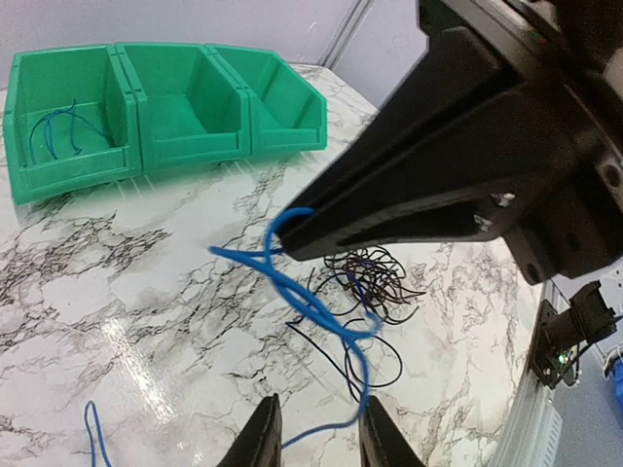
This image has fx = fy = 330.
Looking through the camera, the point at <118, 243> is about 0.244 m away.
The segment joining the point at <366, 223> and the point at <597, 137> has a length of 0.063 m.
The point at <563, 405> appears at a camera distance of 0.368 m.
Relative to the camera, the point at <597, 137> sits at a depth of 0.054 m.
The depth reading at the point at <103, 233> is 0.242 m.
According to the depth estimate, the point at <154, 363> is 0.203 m from the camera.
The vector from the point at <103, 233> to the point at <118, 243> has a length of 0.018 m.
